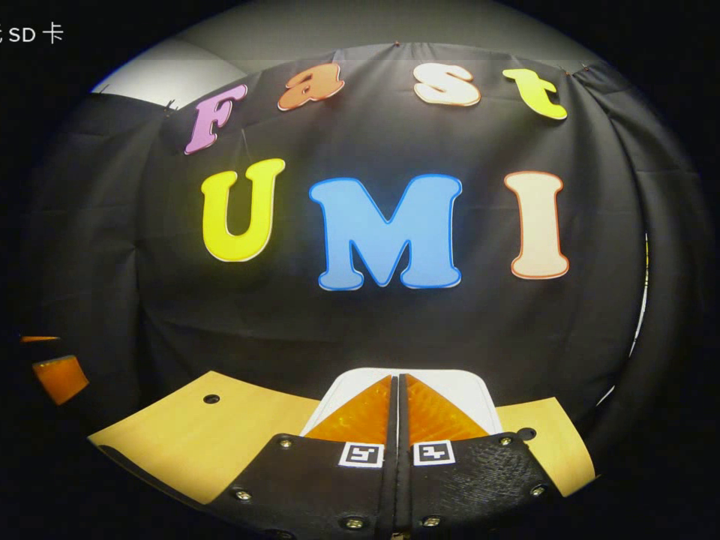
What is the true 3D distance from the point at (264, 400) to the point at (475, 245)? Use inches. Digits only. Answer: 28.8
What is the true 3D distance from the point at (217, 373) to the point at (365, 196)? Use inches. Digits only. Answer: 31.7
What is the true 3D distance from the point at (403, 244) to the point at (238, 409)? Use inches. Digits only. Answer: 26.2
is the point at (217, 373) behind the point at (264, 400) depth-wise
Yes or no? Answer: yes
